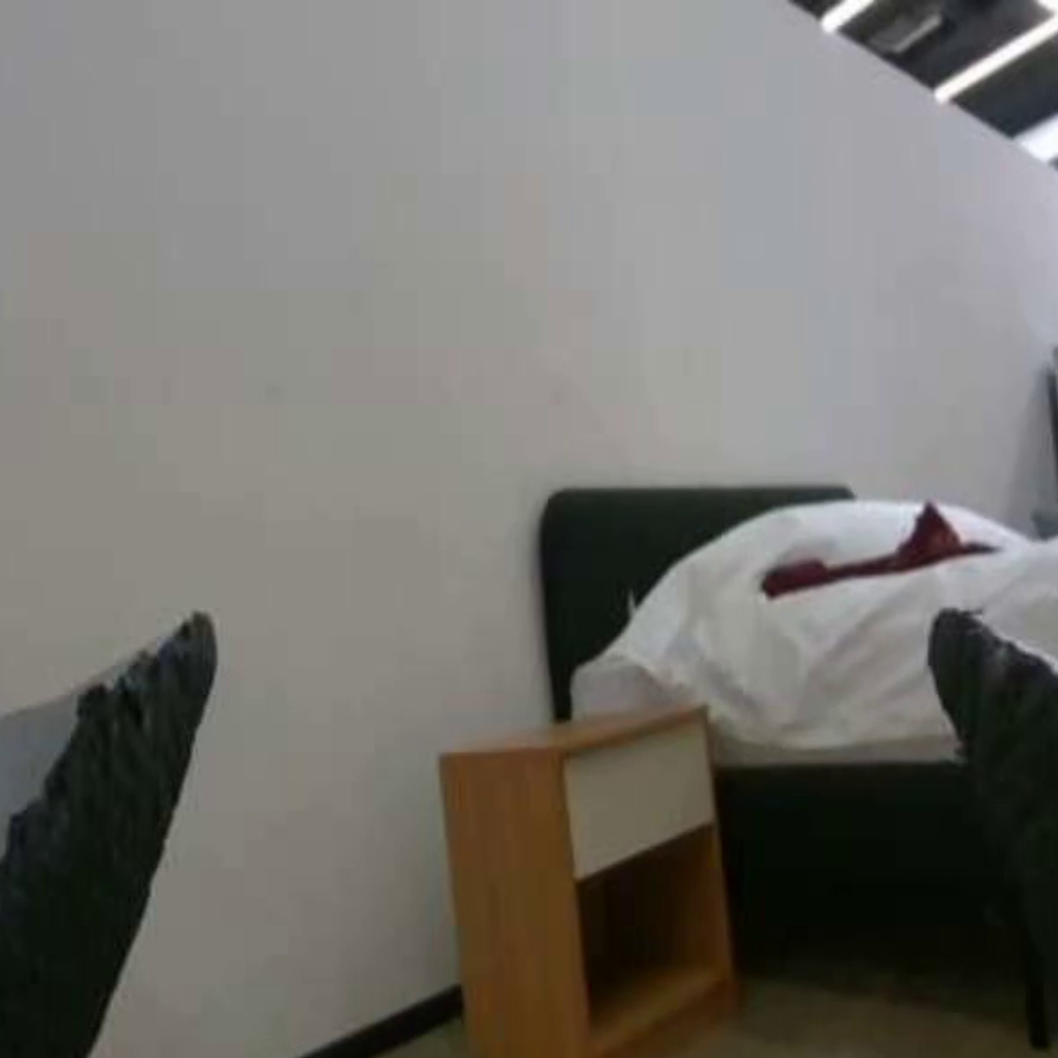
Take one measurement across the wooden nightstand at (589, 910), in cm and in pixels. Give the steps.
Actual size ≈ 46.8 cm
Edges: (459, 925), (723, 896)
Size in pixels = √((723 - 459)² + (925 - 896)²) = 266 px
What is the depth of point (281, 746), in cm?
158.8
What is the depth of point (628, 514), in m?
2.13
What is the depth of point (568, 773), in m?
1.33
